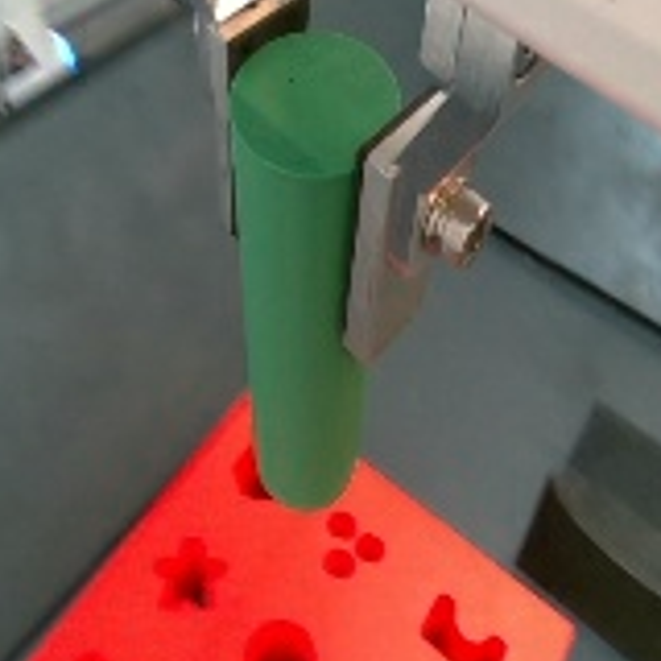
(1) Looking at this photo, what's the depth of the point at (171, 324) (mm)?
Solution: 464 mm.
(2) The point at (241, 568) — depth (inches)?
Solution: 14.6 in.
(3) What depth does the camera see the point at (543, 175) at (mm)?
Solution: 610 mm.
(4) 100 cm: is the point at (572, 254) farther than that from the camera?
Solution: No.
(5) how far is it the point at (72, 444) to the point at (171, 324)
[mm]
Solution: 96 mm.
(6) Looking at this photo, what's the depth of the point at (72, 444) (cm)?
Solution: 41.2 cm.
